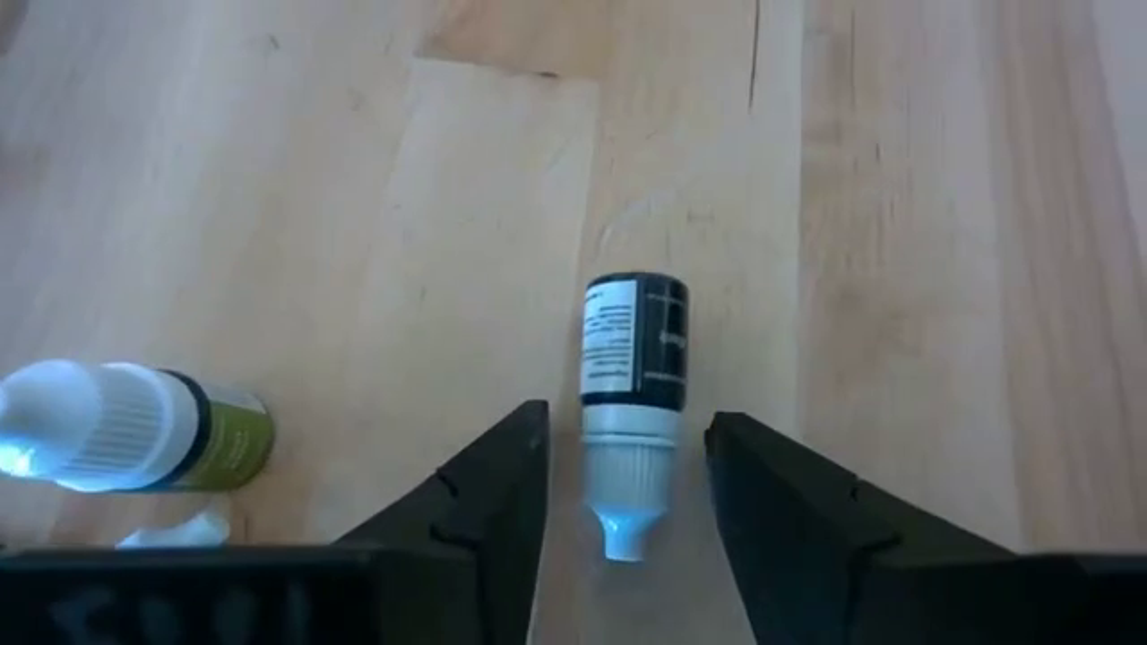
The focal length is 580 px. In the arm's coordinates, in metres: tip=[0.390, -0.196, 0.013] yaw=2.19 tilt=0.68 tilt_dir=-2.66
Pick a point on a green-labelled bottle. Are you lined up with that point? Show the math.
Green-labelled bottle: at (137, 430)
Going straight down, the gripper lands at: (632, 429)
Error right in the picture ≈ -0.074 m
Error up in the picture ≈ -0.005 m
Picture right, in the arm's axes = (cos(yaw), sin(yaw)) = (cos(2.19), sin(2.19)) = (-0.580, 0.814)
Picture up, in the arm's axes = (-sin(yaw), cos(yaw)) = (-0.814, -0.580)
Move = error right × picture right + error up × picture up = -0.074 × (-0.580, 0.814) + (-0.005) × (-0.814, -0.580) = (0.047, -0.057) m
New position = tip + move = (0.390, -0.196) + (0.047, -0.057) = (0.437, -0.253) m
Length of the move = √(0.047² + (-0.057)²) = 0.074 m
Lined up (within 0.02 m)? 0.074 ≥ 0.02, so no
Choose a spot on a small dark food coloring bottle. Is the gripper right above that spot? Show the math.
Small dark food coloring bottle: at (631, 359)
Going straight down, the gripper lands at: (632, 429)
Error right in the picture ≈ -0.002 m
Error up in the picture ≈ 0.010 m
Picture right, in the arm's axes = (cos(yaw), sin(yaw)) = (cos(2.19), sin(2.19)) = (-0.580, 0.814)
Picture up, in the arm's axes = (-sin(yaw), cos(yaw)) = (-0.814, -0.580)
Move = error right × picture right + error up × picture up = -0.002 × (-0.580, 0.814) + 0.010 × (-0.814, -0.580) = (-0.007, -0.007) m
New position = tip + move = (0.390, -0.196) + (-0.007, -0.007) = (0.383, -0.203) m
Length of the move = √((-0.007)² + (-0.007)²) = 0.010 m
Lined up (within 0.02 m)? 0.010 < 0.02, so yes
